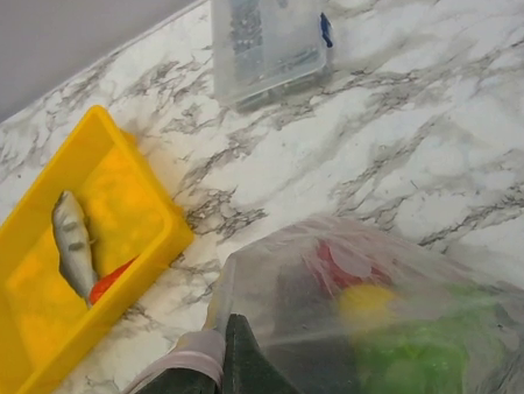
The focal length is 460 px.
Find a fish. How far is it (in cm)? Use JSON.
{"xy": [70, 229], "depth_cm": 63.1}
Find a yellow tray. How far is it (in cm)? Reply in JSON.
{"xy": [36, 328], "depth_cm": 69.6}
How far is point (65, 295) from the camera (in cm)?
67.1
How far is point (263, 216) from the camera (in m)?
0.519
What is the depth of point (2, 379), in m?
0.640
